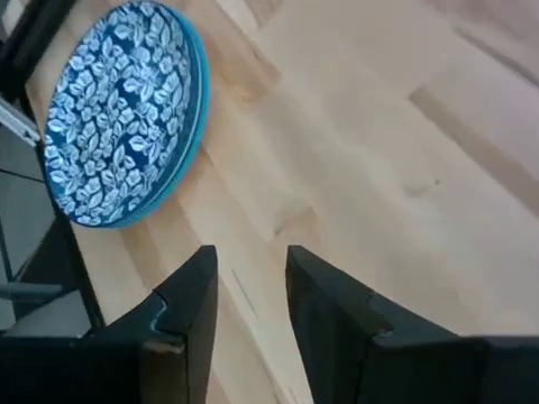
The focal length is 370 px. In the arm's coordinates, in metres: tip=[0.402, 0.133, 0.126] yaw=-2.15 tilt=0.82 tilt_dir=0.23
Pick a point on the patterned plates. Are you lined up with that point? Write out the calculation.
Patterned plates: pixel (125, 112)
Spot straight below the gripper: (388, 262)
Offset right in the picture ≈ -0.214 m
Offset up in the picture ≈ 0.136 m
Picture right, in the arm's axes = (cos(yaw), sin(yaw)) = (cos(-2.15), sin(-2.15)) = (-0.547, -0.837)
Picture up, in the arm's axes = (-sin(yaw), cos(yaw)) = (0.837, -0.547)
Move = offset right · picture right + offset up · picture up = -0.214 · (-0.547, -0.837) + 0.136 · (0.837, -0.547) = (0.231, 0.105) m
New position = tip + move = (0.402, 0.133) + (0.231, 0.105) = (0.633, 0.238) m
Length of the move = √(0.231² + 0.105²) = 0.254 m
Lined up (within 0.02 m)? 0.254 ≥ 0.02, so no
